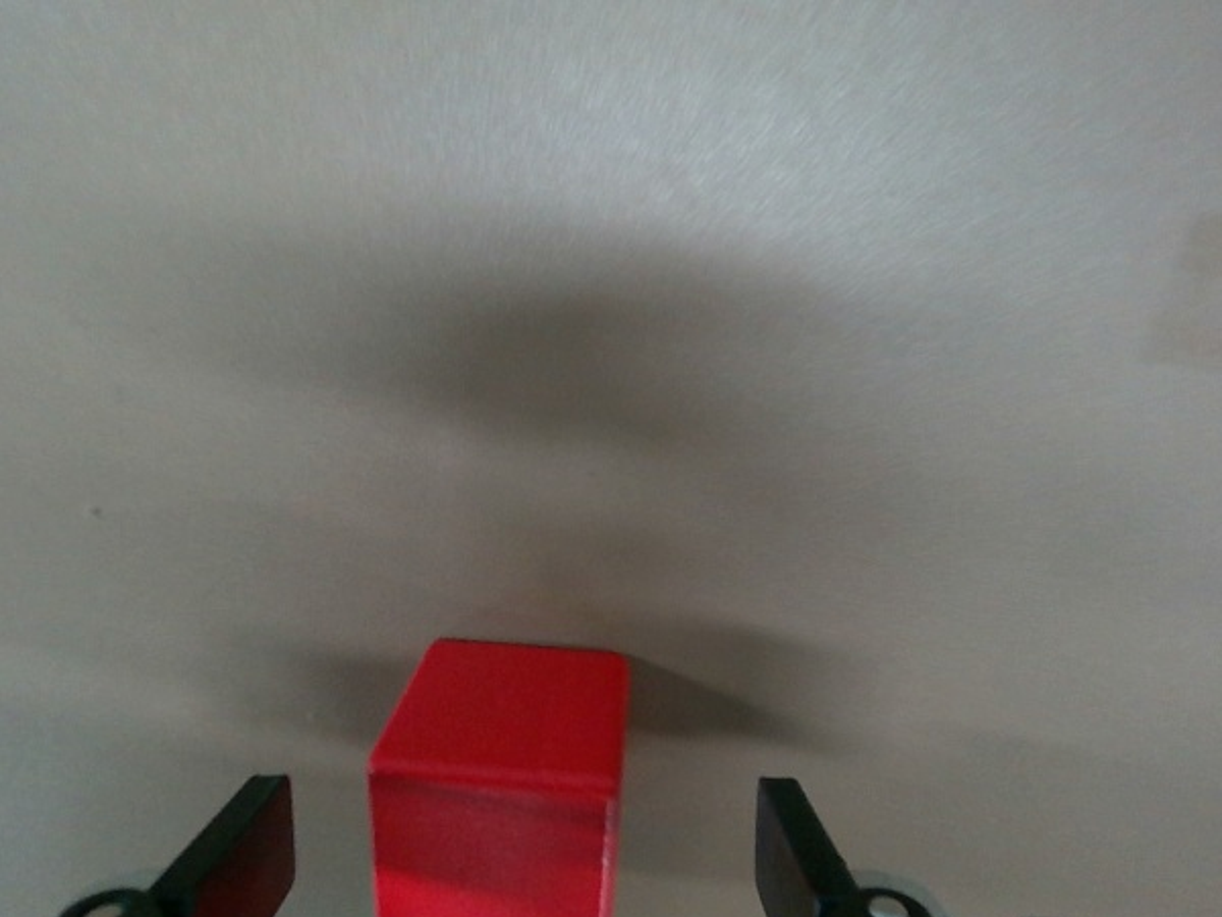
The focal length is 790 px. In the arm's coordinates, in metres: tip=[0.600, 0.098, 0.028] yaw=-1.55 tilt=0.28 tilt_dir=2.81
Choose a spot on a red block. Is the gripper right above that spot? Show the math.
Red block: at (500, 828)
Where the gripper would land: (527, 796)
Gap right in the picture ≈ -0.004 m
Gap up in the picture ≈ -0.003 m
Picture right, in the arm's axes = (cos(yaw), sin(yaw)) = (cos(-1.55), sin(-1.55)) = (0.021, -1.000)
Picture up, in the arm's axes = (-sin(yaw), cos(yaw)) = (1.000, 0.021)
Move = gap right × picture right + gap up × picture up = -0.004 × (0.021, -1.000) + (-0.003) × (1.000, 0.021) = (-0.003, 0.004) m
Goal = tip + move = (0.600, 0.098) + (-0.003, 0.004) = (0.597, 0.102) m
Length of the move = √((-0.003)² + 0.004²) = 0.005 m
Lined up (within 0.02 m)? 0.005 < 0.02, so yes
